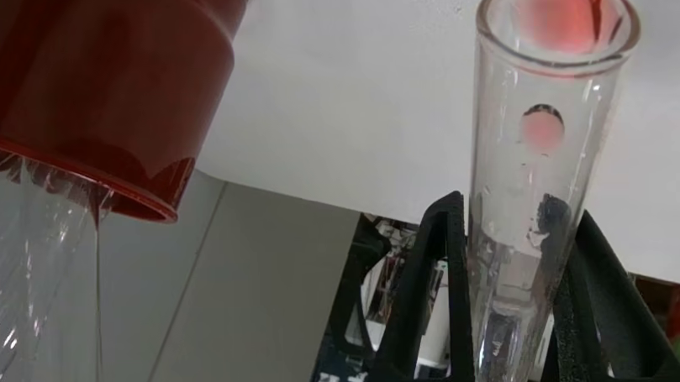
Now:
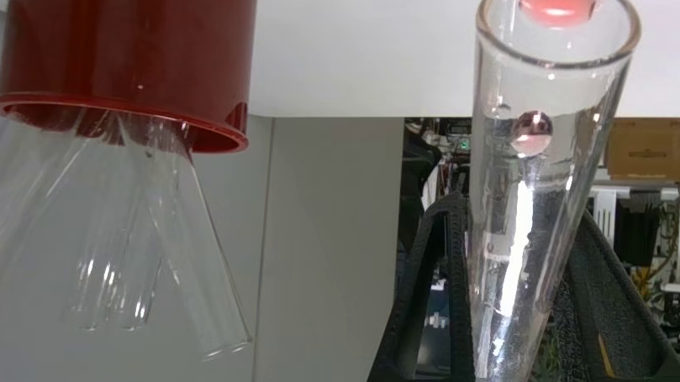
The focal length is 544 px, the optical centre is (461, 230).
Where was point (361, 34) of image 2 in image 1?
[336, 125]
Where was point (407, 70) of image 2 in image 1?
[375, 169]
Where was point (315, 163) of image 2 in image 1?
[258, 235]
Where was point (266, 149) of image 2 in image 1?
[210, 211]
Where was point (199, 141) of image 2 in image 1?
[123, 200]
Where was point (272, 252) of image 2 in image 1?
[185, 320]
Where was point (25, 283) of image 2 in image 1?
out of view
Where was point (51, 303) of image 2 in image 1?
out of view
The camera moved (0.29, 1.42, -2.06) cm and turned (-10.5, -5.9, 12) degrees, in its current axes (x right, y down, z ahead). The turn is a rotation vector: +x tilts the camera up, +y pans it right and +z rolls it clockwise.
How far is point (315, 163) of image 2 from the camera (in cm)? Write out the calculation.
In image 1: (258, 235)
Lens distortion: small
With the camera's turn undone = (258, 235) rotated by (10.5, 5.9, -12) degrees = (313, 172)
Shift in y = 172 - 163 = 9 px, too small to triangulate
Depth by eye ≈ 68.4 cm
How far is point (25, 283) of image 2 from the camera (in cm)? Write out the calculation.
In image 1: out of view, so can't triangulate
Depth by eye ≈ 35.4 cm
